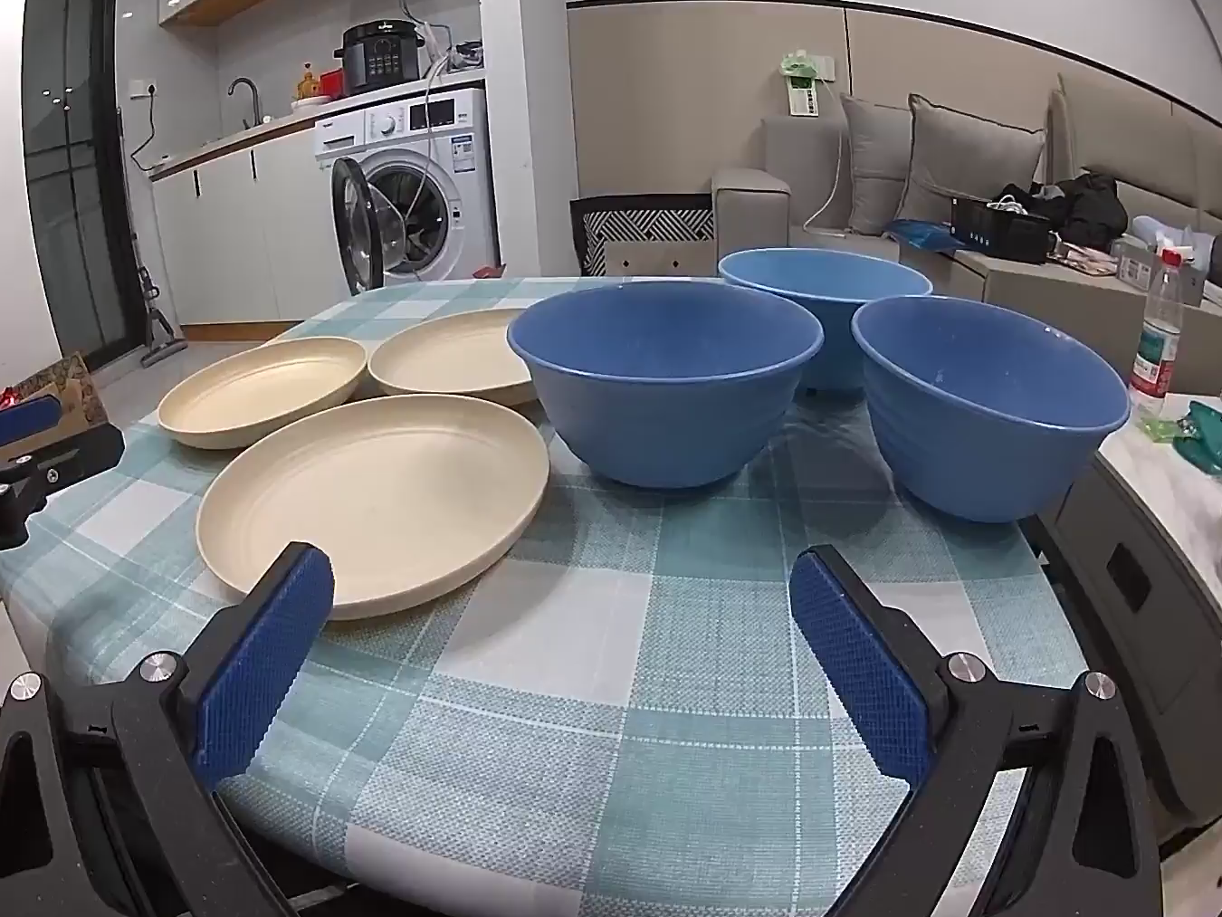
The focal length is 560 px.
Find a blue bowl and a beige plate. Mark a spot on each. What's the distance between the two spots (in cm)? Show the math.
Blue bowl: at (663, 383), depth ≈ 21.6 cm
Beige plate: at (242, 399), depth ≈ 43.9 cm
Difference in the image plane ≈ 32.7 cm
Depth difference = 43.9 - 21.6 = 22.3 cm
Total distance = √(difference in the image plane² + depth difference²) = √(32.7² + 22.3²) = 39.6 cm
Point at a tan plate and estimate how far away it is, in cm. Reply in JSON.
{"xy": [447, 354], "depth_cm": 51.0}
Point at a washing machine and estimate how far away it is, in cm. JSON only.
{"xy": [407, 167], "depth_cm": 155.2}
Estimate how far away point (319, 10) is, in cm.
194.6
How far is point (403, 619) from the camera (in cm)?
21.6
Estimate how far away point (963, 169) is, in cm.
114.6
